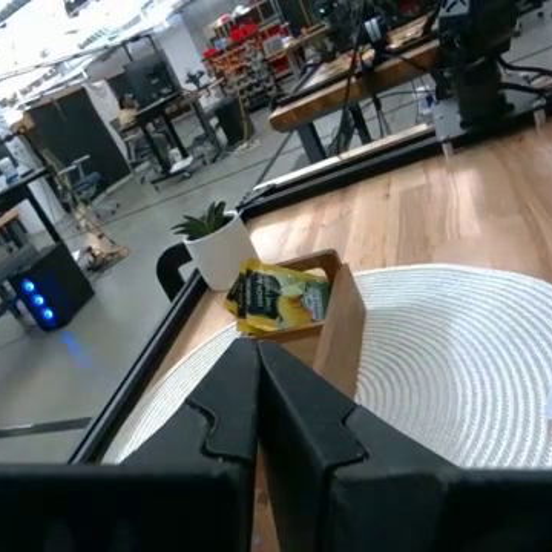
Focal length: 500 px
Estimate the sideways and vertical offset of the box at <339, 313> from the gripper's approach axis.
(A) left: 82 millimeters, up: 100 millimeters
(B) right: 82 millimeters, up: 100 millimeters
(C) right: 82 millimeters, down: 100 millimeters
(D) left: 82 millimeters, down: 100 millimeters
(C) right: 82 millimeters, down: 100 millimeters
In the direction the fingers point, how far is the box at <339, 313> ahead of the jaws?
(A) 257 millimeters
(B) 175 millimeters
(A) 257 millimeters
